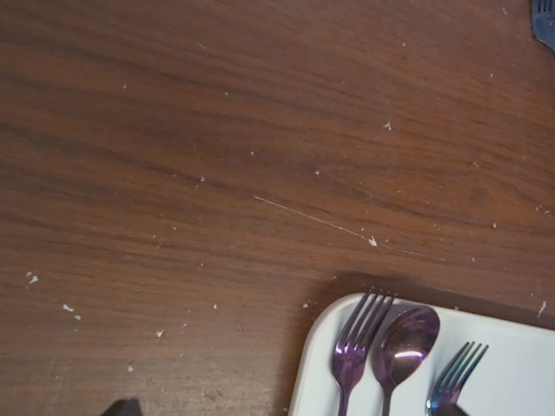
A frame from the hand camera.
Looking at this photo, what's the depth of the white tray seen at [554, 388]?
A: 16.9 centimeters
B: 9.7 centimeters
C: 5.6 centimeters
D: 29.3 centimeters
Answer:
D
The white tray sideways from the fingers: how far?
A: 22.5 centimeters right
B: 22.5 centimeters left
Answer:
A
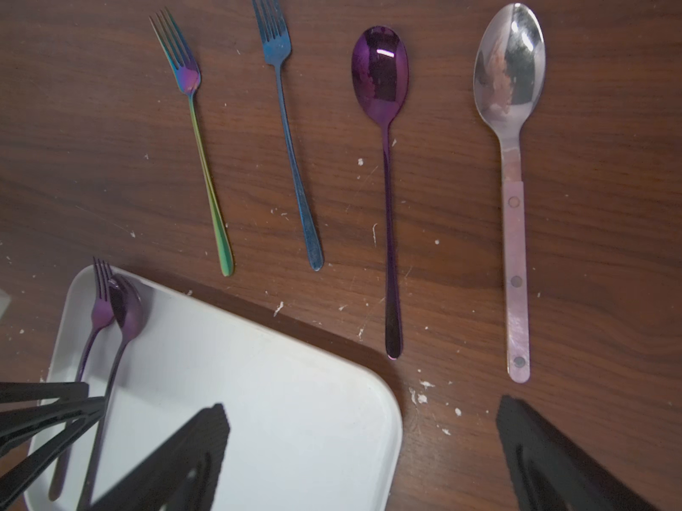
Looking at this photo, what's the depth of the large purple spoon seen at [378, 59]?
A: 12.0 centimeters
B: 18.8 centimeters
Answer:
B
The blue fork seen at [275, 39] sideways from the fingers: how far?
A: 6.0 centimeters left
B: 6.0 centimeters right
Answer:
A
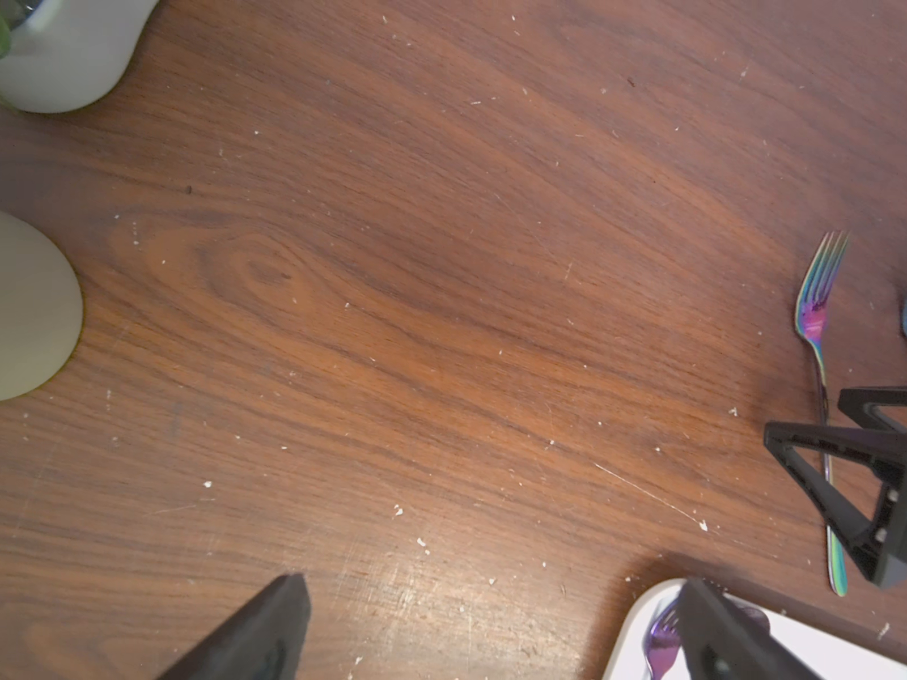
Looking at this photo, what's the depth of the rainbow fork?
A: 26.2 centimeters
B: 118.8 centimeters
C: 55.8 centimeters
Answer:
A
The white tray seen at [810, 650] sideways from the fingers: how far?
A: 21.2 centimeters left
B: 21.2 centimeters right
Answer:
B
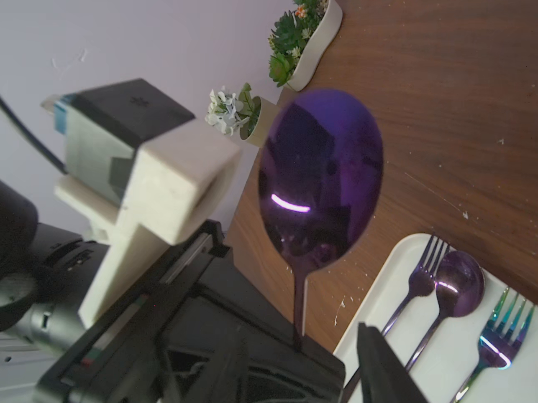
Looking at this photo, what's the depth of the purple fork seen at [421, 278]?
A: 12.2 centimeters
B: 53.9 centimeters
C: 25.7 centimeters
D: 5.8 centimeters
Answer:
C
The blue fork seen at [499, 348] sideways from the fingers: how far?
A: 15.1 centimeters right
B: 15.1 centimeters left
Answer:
A
